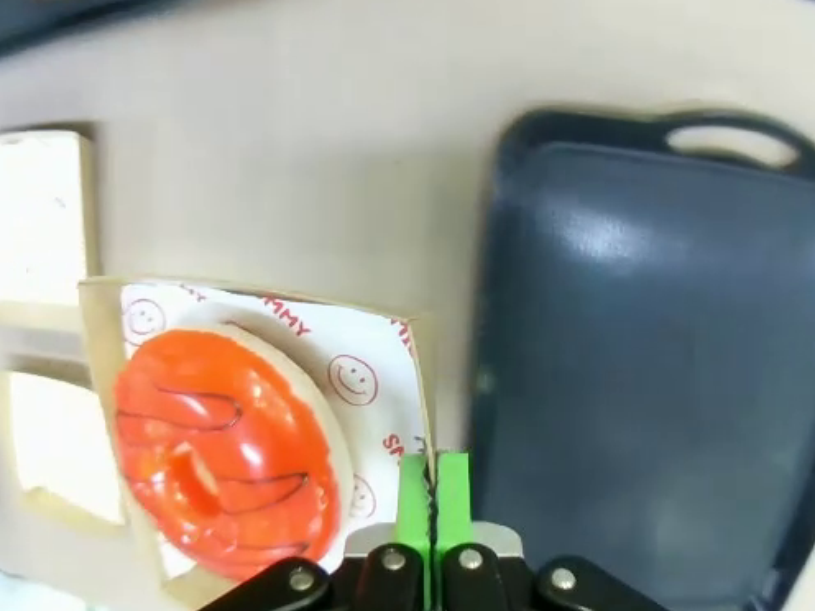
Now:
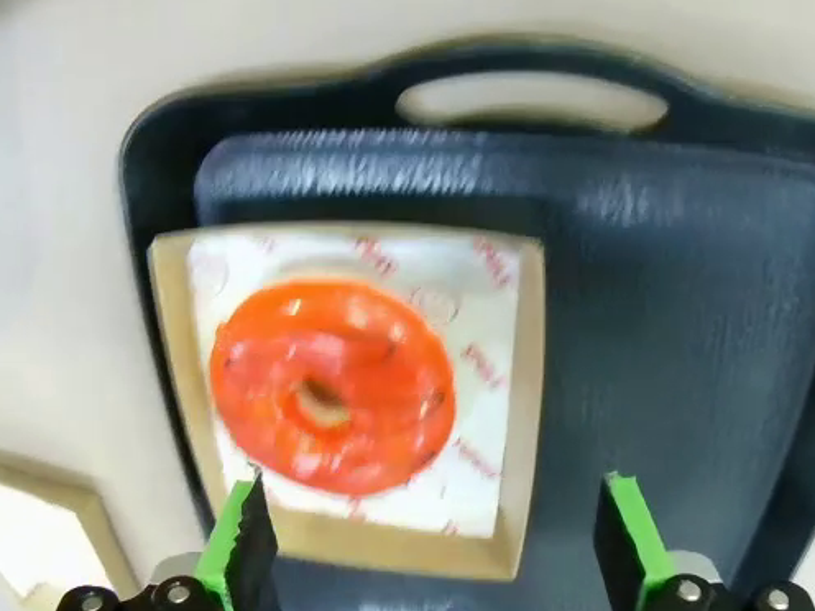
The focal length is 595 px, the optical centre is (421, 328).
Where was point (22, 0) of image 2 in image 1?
[382, 10]
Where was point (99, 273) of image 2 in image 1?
[416, 223]
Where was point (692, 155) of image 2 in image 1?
[802, 184]
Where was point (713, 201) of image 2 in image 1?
[811, 210]
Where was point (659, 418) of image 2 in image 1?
[777, 343]
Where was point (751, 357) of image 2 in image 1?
out of view
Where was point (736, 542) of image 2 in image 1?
out of view
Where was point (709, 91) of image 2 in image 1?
out of view
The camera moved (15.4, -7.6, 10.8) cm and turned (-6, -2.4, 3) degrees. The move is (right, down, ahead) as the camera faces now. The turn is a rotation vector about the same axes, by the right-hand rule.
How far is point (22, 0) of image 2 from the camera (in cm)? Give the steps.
Same point in image 1: (382, 10)
Lens distortion: too large to triangulate
Depth: about 19.0 cm
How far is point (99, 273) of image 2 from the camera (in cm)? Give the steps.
Same point in image 1: (416, 223)
Lens distortion: too large to triangulate
Depth: about 24.3 cm
